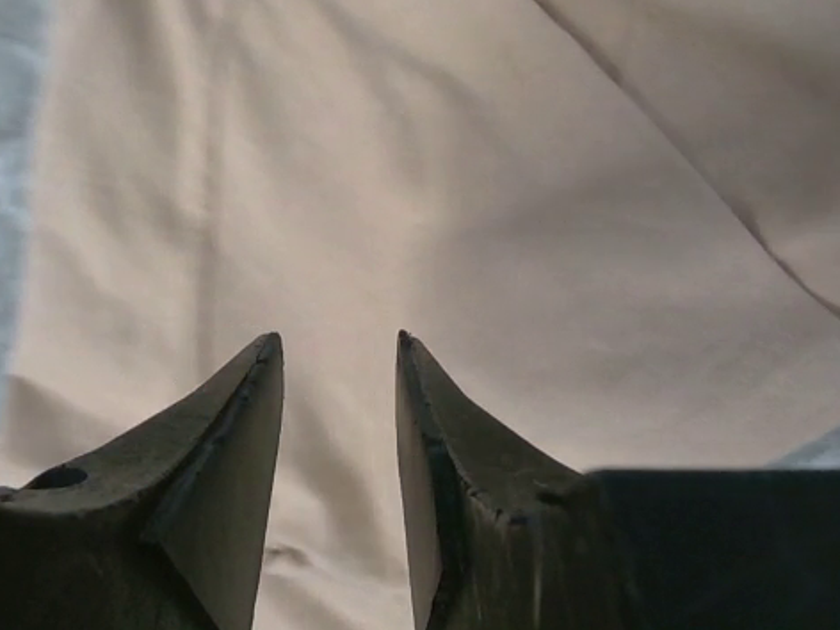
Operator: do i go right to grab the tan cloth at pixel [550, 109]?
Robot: yes
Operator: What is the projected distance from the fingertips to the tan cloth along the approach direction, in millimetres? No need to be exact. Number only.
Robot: 67
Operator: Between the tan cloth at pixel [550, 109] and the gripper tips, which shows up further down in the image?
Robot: the gripper tips
